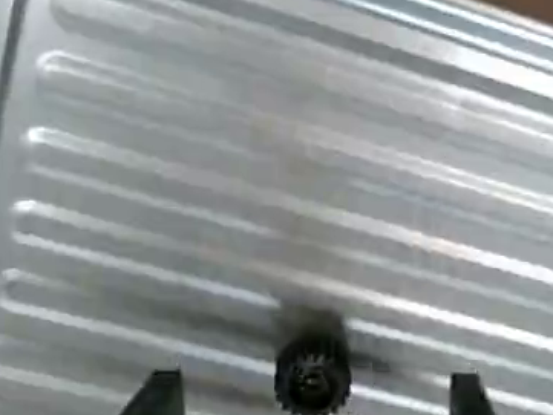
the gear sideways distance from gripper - Left by 2 mm
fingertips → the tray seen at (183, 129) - 78 mm
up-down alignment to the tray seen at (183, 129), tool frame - Up by 69 mm
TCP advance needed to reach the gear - 5 mm
